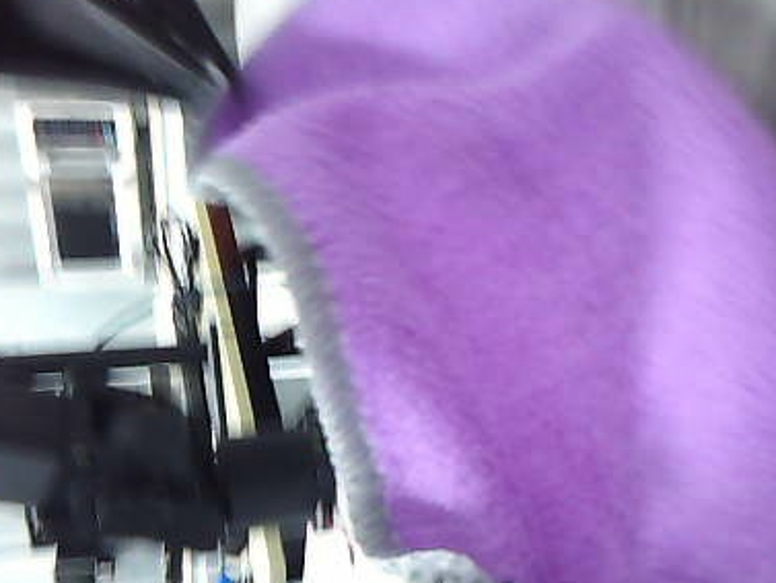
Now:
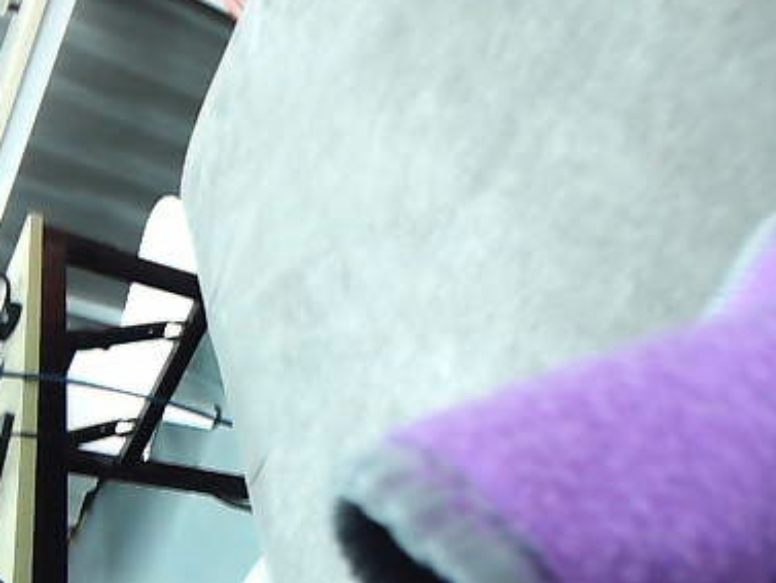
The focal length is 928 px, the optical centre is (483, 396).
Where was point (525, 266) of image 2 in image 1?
hidden
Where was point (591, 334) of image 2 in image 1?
hidden
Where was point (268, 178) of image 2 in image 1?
hidden
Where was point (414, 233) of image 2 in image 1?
hidden
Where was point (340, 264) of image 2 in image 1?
hidden
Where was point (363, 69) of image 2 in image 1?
out of view
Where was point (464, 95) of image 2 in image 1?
out of view
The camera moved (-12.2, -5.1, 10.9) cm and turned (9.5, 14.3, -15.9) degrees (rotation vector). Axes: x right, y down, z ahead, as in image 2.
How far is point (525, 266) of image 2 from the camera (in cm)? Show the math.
Same point in image 1: hidden, so can't triangulate
Depth by eye ≈ 26.3 cm
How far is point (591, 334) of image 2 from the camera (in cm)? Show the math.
Same point in image 1: hidden, so can't triangulate
Depth by eye ≈ 23.1 cm
